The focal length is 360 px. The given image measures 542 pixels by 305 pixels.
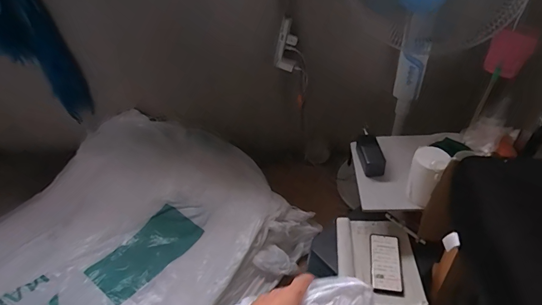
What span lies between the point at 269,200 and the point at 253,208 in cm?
7.9

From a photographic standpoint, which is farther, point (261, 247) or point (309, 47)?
point (309, 47)

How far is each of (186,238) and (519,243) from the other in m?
1.027

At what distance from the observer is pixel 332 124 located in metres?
1.586

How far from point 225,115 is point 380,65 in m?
0.678

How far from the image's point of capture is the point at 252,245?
121.6 cm

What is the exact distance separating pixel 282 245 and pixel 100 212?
67.7 cm

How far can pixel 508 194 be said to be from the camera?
1.857 feet

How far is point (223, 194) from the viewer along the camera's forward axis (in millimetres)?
1413

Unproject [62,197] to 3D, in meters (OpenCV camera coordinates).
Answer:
(-0.798, 0.171, 1.423)

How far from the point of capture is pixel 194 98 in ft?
4.989

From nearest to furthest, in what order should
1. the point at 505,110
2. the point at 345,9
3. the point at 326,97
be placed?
the point at 505,110 < the point at 345,9 < the point at 326,97

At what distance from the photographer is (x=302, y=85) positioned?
1.503 metres

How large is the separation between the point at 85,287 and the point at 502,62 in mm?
1458

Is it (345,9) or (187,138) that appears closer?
(345,9)

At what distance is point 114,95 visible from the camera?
1.549m

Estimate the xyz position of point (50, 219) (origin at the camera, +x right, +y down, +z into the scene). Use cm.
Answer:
(-80.9, 24.6, 136.5)

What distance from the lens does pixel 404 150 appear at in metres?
1.032

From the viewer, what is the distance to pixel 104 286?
1151 mm

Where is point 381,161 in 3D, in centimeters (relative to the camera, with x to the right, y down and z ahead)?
(30.3, 2.6, 98.4)

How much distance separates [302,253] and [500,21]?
911 millimetres

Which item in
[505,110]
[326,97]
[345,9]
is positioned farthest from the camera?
[326,97]
